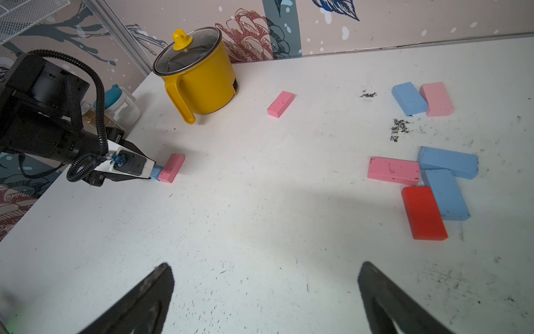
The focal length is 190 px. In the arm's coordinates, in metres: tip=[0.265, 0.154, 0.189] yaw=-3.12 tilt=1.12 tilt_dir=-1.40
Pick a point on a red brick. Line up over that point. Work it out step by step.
Red brick: at (423, 212)
Going straight down, the gripper lands at: (307, 296)
Gap right in the image: about 0.154 m
Gap up in the image: about 0.081 m
Image right, in the arm's axes = (cos(yaw), sin(yaw)) = (cos(-3.12), sin(-3.12)) = (-1.000, -0.022)
Image up, in the arm's axes = (-sin(yaw), cos(yaw)) = (0.022, -1.000)
Move = gap right * image right + gap up * image up = 0.154 * (-1.000, -0.022) + 0.081 * (0.022, -1.000) = (-0.152, -0.084) m
Goal = tip + move = (0.265, 0.154) + (-0.152, -0.084) = (0.113, 0.070) m
Length of the move = sqrt((-0.152)^2 + (-0.084)^2) = 0.174 m
Lined up before the move (within 0.02 m)? 0.174 >= 0.02, so no
